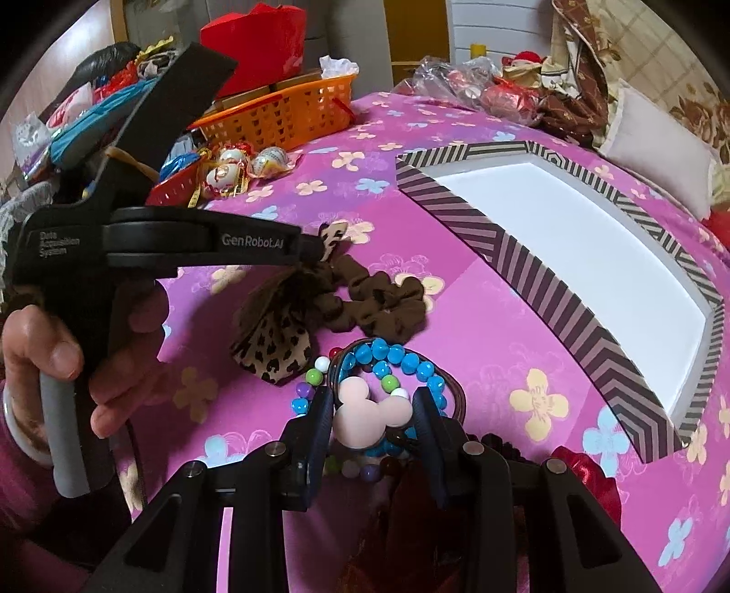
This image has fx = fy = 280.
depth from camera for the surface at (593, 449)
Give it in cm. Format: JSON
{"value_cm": 10.7}

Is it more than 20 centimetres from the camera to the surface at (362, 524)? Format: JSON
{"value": false}

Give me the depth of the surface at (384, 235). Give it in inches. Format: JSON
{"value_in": 9.0}

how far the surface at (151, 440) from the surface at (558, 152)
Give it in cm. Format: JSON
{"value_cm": 68.2}

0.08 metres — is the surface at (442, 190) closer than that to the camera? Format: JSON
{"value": false}

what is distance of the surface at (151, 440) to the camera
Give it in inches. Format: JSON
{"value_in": 5.4}

